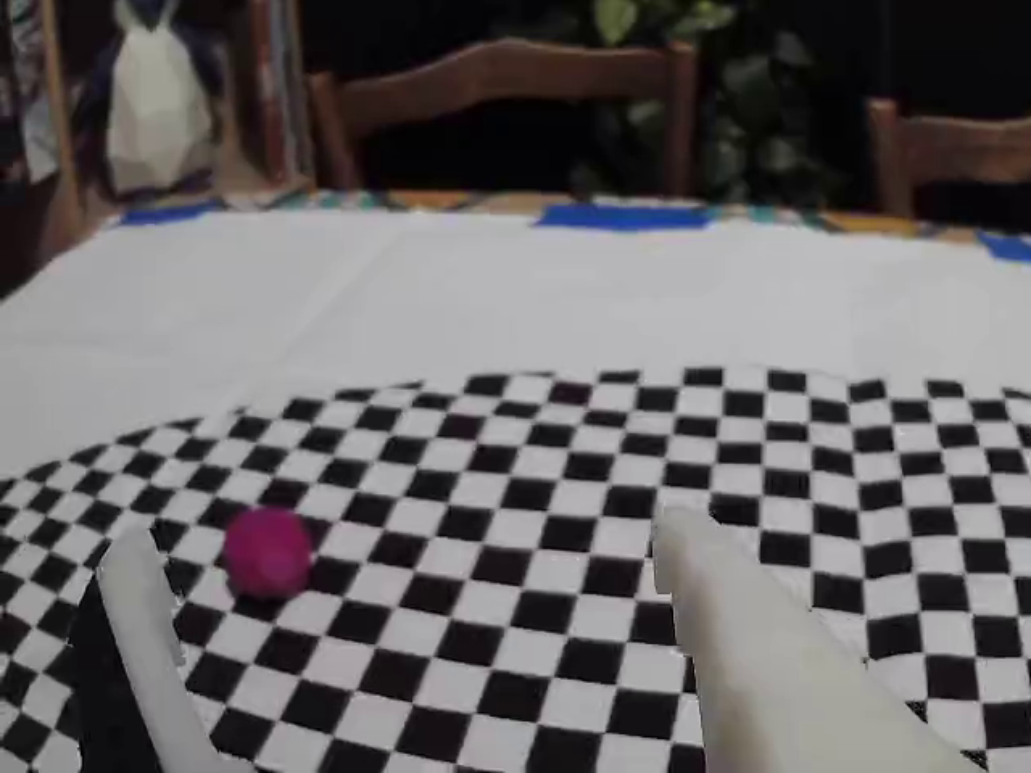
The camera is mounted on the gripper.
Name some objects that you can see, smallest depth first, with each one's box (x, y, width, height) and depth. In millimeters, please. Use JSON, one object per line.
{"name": "magenta ball", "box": [224, 507, 87, 92], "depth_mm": 280}
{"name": "checkered cloth", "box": [0, 369, 1031, 402], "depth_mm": 299}
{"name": "white tablecloth", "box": [0, 211, 1031, 266], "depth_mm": 488}
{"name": "blue tape", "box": [535, 205, 177, 27], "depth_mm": 604}
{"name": "wooden chair", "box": [867, 100, 164, 117], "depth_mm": 635}
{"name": "blue tape", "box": [119, 200, 102, 27], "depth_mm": 680}
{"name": "wooden chair", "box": [308, 39, 390, 157], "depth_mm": 751}
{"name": "green leafy plant", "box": [501, 0, 340, 208], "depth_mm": 981}
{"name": "penguin figurine", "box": [74, 0, 148, 200], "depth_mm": 1135}

